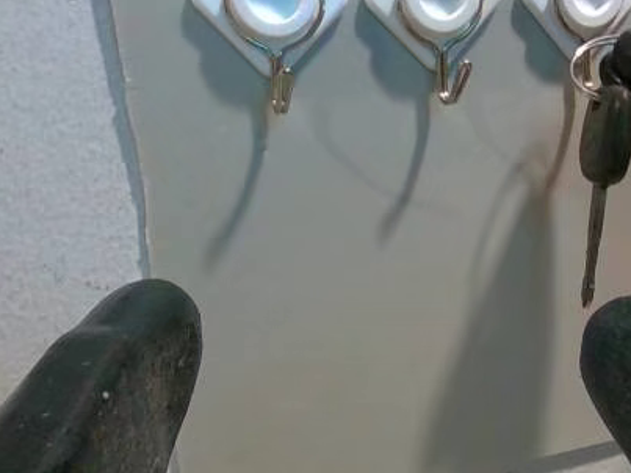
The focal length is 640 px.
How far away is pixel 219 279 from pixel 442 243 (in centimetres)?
8.6

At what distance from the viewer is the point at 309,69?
0.227 metres

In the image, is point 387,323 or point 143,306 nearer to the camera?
point 143,306

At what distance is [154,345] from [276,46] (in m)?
0.158

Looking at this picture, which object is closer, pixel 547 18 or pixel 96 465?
pixel 96 465

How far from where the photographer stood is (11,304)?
8.77 inches

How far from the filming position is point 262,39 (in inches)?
8.58

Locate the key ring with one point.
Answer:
[592,55]

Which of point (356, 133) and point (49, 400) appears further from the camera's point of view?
point (356, 133)

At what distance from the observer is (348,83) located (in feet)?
0.757

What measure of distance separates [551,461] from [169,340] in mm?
250

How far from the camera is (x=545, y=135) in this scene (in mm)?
250

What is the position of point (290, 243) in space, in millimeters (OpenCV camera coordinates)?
(-9, 3, 237)

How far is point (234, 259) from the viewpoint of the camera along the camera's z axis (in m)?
0.234

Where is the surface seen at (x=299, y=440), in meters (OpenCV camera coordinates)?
(-0.006, 0.081, 0.253)

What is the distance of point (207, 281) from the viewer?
0.233 metres

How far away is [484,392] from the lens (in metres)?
0.267

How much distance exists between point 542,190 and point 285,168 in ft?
0.341
